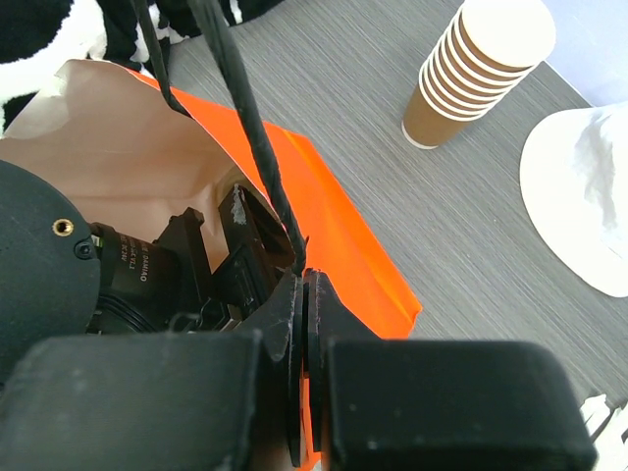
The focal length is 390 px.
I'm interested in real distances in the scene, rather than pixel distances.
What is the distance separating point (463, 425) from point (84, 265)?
11.5cm

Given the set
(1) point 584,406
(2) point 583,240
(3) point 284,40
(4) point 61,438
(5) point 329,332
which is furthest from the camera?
(3) point 284,40

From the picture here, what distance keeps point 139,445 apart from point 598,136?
1.816 ft

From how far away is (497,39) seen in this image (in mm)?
327

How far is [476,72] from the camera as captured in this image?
1.140 feet

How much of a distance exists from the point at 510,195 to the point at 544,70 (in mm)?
230

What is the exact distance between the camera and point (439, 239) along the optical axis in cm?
46.8

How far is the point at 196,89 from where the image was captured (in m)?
0.476

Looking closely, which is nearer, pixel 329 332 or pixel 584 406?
pixel 329 332

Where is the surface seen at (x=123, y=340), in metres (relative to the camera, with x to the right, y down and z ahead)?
(-0.018, 0.010, 0.035)

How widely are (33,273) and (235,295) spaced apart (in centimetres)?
8.9

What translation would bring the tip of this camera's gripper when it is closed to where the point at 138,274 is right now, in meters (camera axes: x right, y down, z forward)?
(-0.076, -0.001, 0.021)

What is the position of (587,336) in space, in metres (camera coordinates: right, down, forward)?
(0.331, 0.123, 0.463)

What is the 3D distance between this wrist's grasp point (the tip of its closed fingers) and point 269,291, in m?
0.030

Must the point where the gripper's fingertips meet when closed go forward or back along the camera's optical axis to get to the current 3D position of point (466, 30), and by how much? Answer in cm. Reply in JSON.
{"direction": "forward", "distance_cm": 17.8}

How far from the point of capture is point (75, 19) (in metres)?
0.348

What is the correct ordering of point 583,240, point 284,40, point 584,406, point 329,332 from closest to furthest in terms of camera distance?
point 329,332, point 584,406, point 583,240, point 284,40

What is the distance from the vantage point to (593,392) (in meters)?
0.444

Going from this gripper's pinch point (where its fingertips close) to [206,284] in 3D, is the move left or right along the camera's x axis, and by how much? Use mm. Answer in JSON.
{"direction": "left", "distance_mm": 49}

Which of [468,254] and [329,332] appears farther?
[468,254]

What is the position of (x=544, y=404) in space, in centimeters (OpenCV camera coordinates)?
(1.9, 1.4, 3.1)

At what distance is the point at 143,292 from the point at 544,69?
650mm

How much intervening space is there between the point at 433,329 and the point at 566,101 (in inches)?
16.11

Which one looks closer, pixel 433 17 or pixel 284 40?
pixel 284 40

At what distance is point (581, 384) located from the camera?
444 mm

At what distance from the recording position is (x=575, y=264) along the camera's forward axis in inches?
18.96

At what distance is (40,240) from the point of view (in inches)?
4.16
